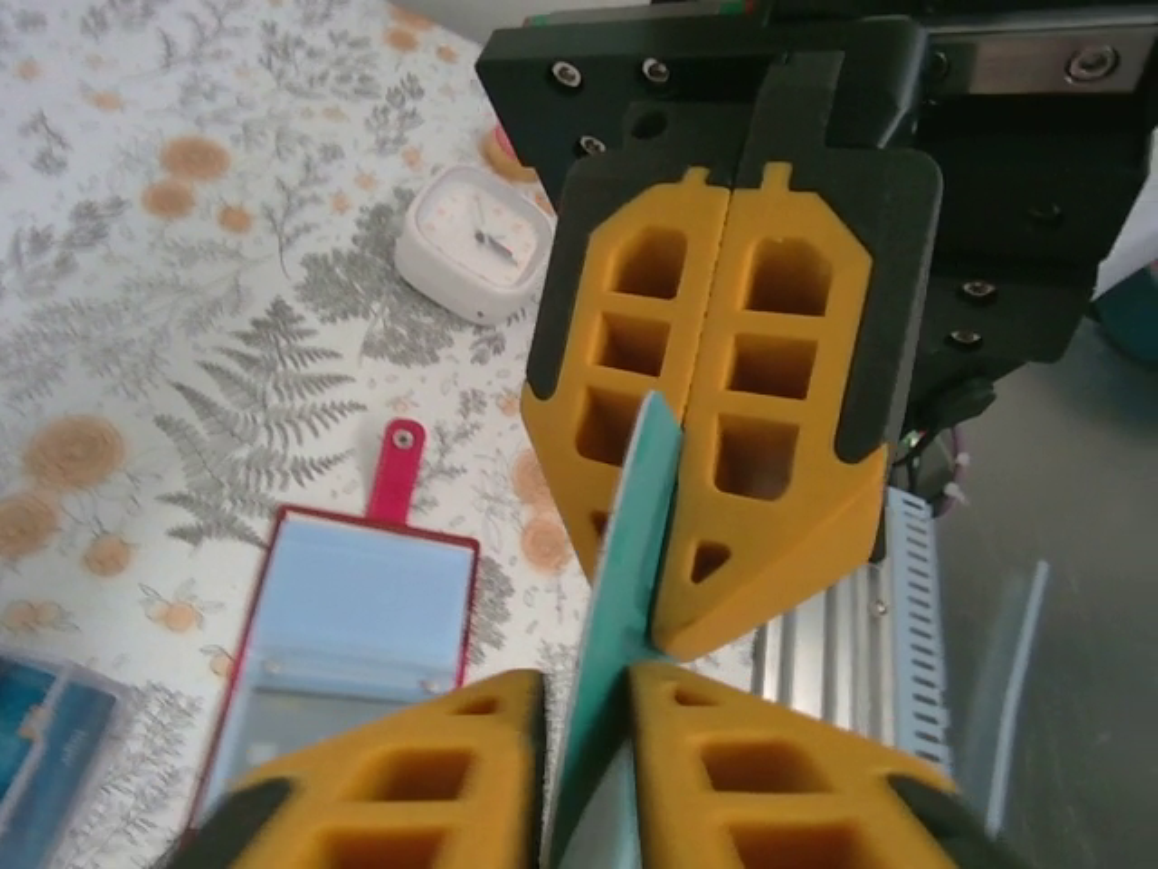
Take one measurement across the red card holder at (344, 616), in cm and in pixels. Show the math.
Actual size ≈ 10.5 cm
Edge pixels: (250, 609), (463, 671)
Apparent size = √((463 - 250)² + (671 - 609)²) = 222 px
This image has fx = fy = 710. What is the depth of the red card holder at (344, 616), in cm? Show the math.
Depth = focal length · actual size / apparent size = 710 · 10.5 / 222 = 33.6 cm
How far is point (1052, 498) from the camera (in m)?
0.571
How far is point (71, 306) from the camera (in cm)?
37.7
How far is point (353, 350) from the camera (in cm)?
42.3
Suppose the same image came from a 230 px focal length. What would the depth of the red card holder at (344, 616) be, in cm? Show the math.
Depth = focal length · actual size / apparent size = 230 · 10.5 / 222 = 10.9 cm
